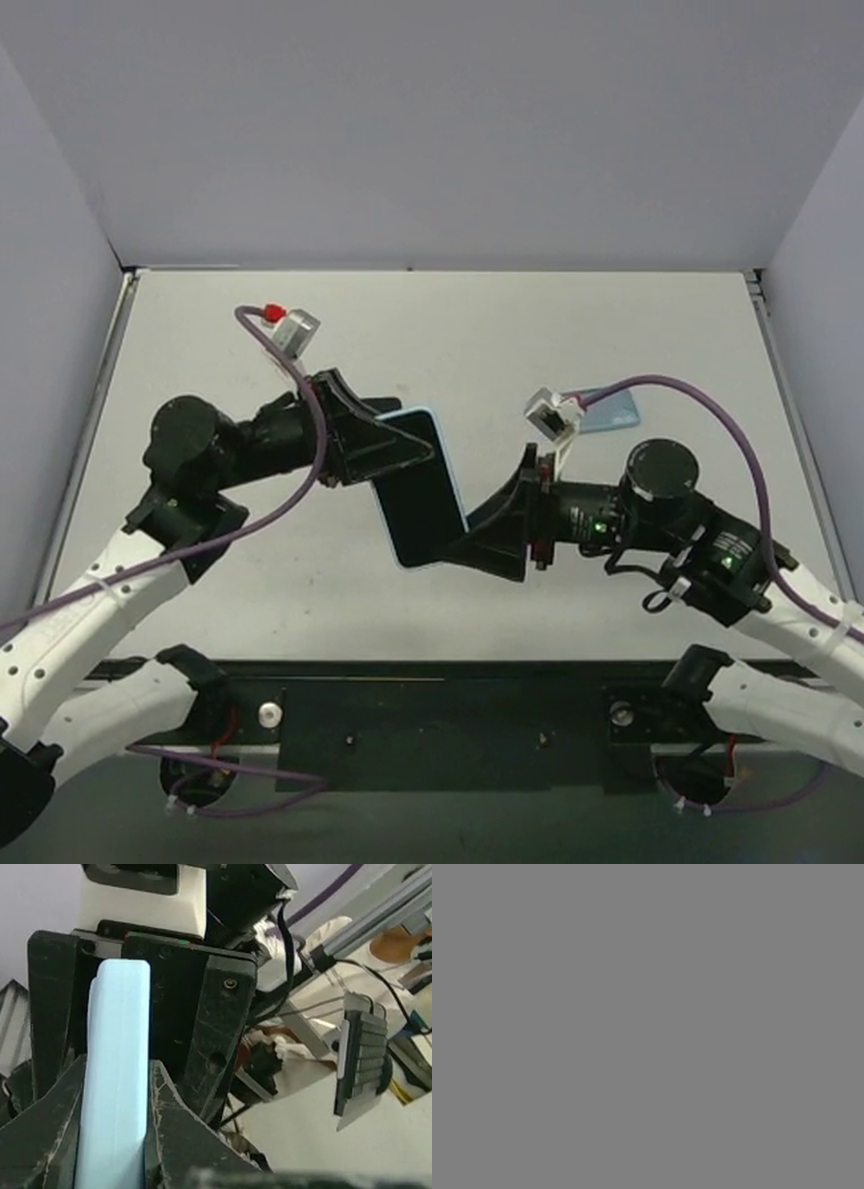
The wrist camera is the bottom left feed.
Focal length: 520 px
Q1. Checking: how far is the surface at [358, 947] from my camera right now?
A) 325.2 centimetres
B) 81.3 centimetres
C) 162.6 centimetres
D) 650.2 centimetres
A1. B)

Q2. the depth at the pale-blue phone case at [113, 1084]?
A) 40.0 centimetres
B) 9.5 centimetres
C) 19.5 centimetres
D) 82.2 centimetres
A2. B)

Q3. which is nearer, the surface at [185, 1093] or the surface at [142, 1021]
A) the surface at [142, 1021]
B) the surface at [185, 1093]
A3. A)

